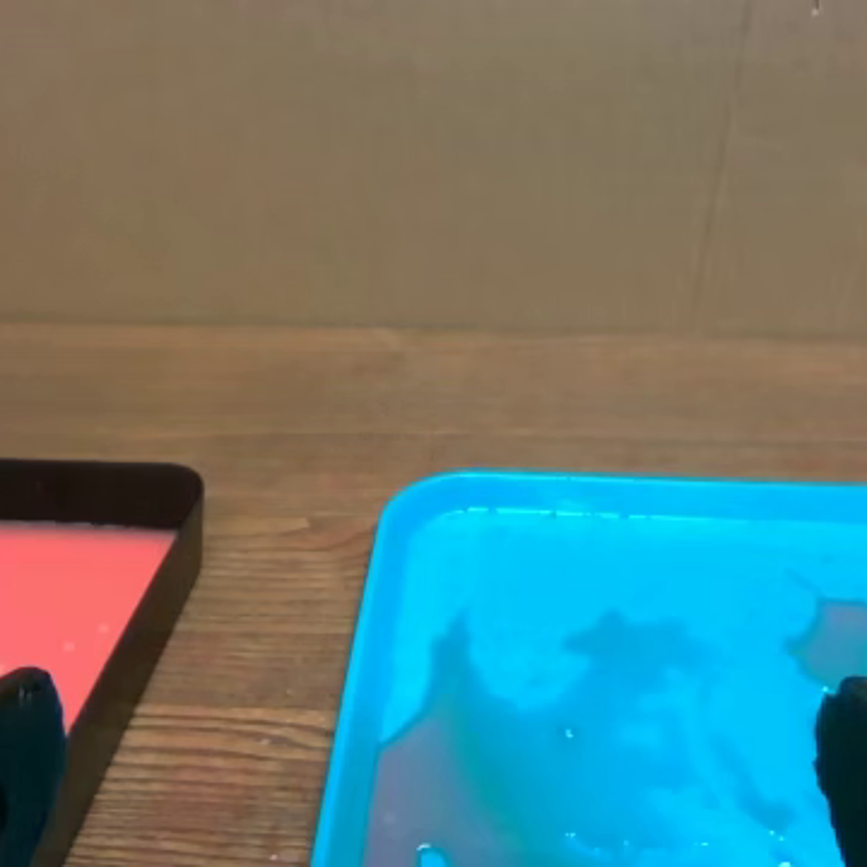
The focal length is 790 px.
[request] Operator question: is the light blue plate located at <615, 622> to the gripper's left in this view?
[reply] No.
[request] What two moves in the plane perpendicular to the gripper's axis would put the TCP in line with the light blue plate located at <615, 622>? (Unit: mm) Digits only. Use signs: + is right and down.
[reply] (75, 148)
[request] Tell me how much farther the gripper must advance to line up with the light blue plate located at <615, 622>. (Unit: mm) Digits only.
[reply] 197
